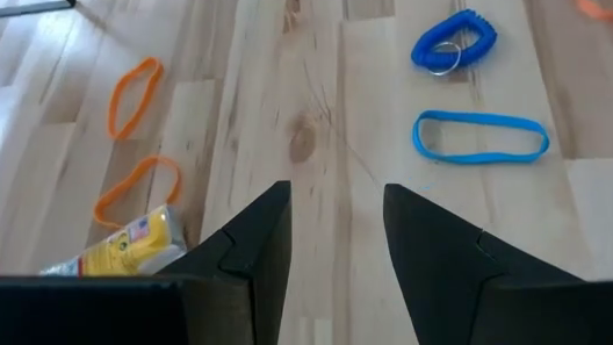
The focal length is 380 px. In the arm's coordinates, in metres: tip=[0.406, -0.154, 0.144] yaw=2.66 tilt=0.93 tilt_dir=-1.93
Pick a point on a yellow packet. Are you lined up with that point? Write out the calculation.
Yellow packet: at (127, 252)
Going straight down, the gripper lands at: (356, 288)
Offset right in the picture ≈ -0.136 m
Offset up in the picture ≈ 0.021 m
Picture right, in the arm's axes = (cos(yaw), sin(yaw)) = (cos(2.66), sin(2.66)) = (-0.886, 0.463)
Picture up, in the arm's axes = (-sin(yaw), cos(yaw)) = (-0.463, -0.886)
Move = offset right · picture right + offset up · picture up = -0.136 · (-0.886, 0.463) + 0.021 · (-0.463, -0.886) = (0.111, -0.082) m
New position = tip + move = (0.406, -0.154) + (0.111, -0.082) = (0.517, -0.236) m
Distance to move = √(0.111² + (-0.082)²) = 0.138 m
Lined up (within 0.02 m)? 0.138 ≥ 0.02, so no
